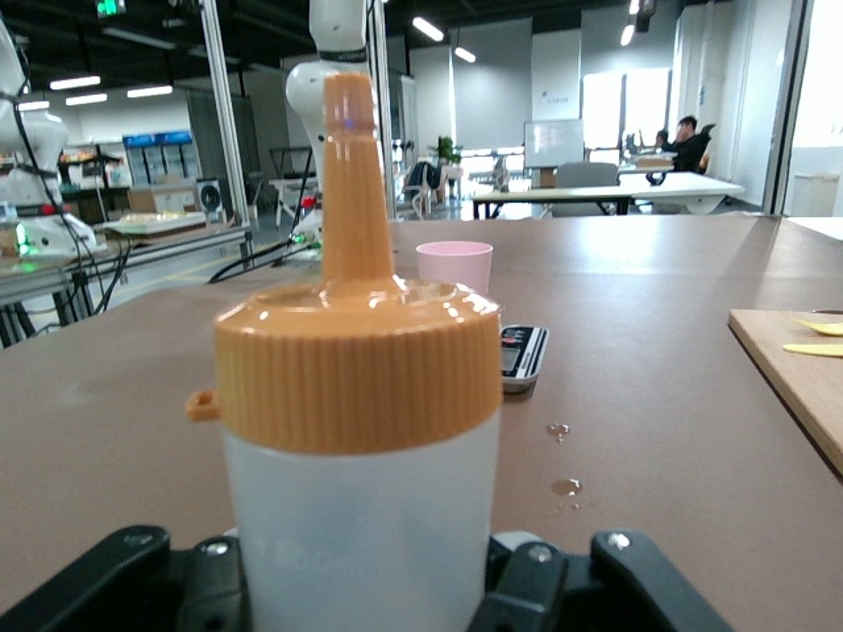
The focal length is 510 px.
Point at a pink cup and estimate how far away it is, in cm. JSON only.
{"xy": [457, 262], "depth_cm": 47.1}
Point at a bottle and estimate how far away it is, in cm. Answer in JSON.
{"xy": [356, 400], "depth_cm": 6.3}
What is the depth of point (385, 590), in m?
0.07
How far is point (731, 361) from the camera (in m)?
0.50
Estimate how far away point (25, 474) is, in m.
0.38
